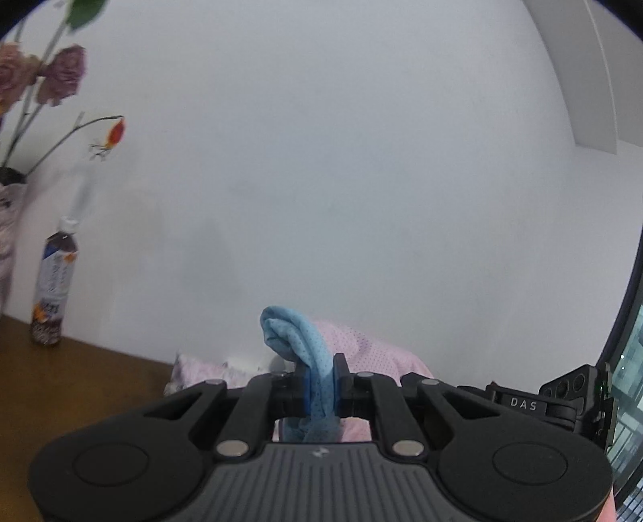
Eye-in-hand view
Depth of the spot at [339, 62] from the viewer?
The spot at [339, 62] sits about 456 mm away.

Tell me the distance from the viewpoint to the spot at [503, 420].
It's about 64 mm away.

What's the depth of the spot at [544, 176] in this frame?
1079 mm from the camera.

